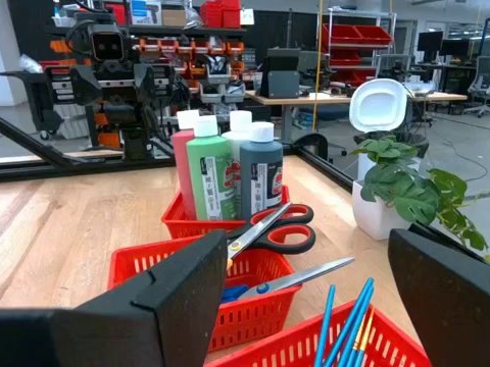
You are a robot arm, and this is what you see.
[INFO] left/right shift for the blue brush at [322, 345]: 0.8 in to the right
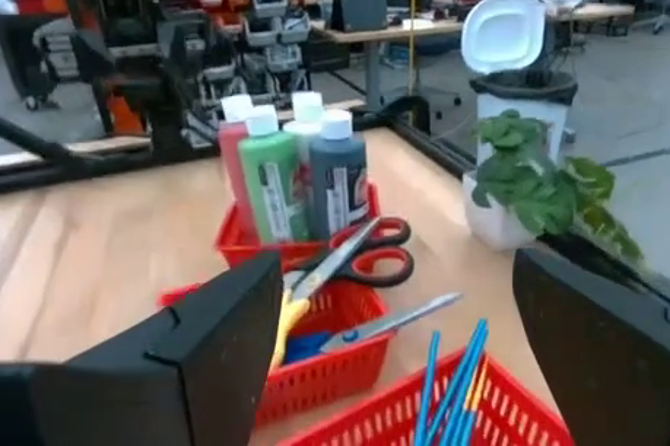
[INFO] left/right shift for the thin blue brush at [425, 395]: 1.2 in to the right
